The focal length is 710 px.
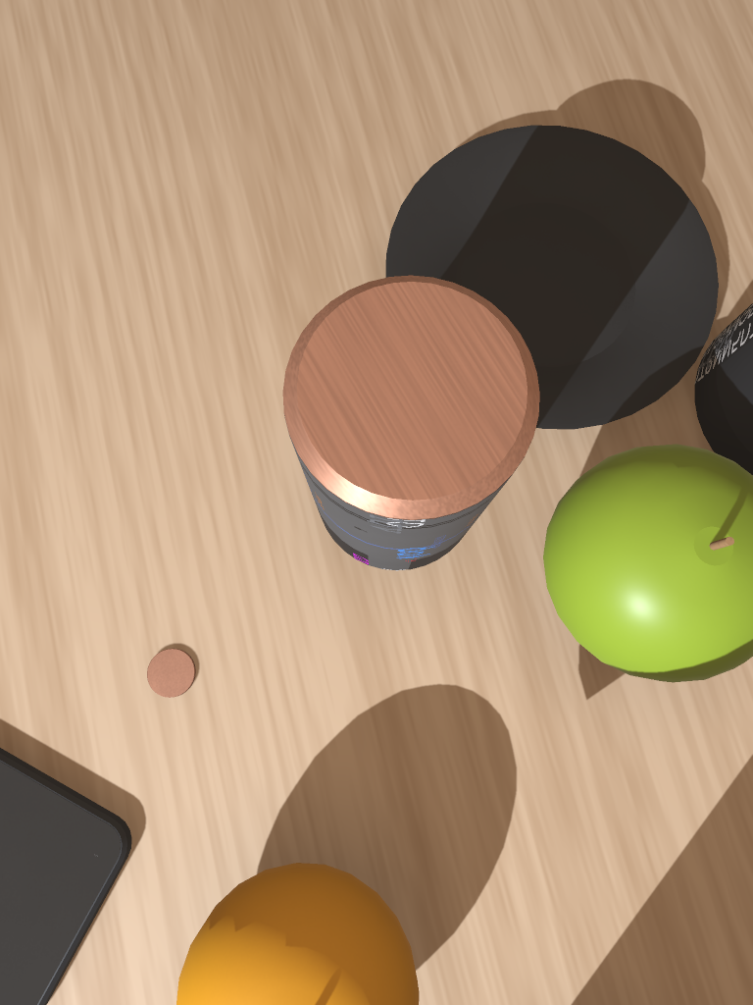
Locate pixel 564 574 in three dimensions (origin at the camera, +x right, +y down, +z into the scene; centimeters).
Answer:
(6.3, 2.4, 24.1)

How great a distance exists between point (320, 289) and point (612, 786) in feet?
0.78

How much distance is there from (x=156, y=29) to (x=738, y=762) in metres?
0.42

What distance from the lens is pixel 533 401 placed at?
181 millimetres

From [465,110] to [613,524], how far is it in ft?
0.73

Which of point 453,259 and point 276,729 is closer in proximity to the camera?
point 276,729

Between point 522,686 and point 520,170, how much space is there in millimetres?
224

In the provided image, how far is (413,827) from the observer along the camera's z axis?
0.894ft

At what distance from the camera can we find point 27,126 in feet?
1.09

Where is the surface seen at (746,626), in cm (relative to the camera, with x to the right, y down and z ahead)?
(11.4, 3.8, 22.0)

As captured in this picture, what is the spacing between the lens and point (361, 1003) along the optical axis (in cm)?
20.2

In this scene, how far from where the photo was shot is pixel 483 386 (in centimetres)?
18.0

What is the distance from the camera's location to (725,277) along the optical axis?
32.0 centimetres

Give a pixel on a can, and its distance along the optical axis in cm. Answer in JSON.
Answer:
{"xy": [408, 415], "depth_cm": 17.8}

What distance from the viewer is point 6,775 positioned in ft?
0.88

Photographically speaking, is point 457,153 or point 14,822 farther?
point 457,153

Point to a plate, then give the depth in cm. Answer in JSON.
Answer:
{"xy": [570, 262], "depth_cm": 31.7}

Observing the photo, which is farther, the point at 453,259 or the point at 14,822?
the point at 453,259

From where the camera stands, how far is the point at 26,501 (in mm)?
298
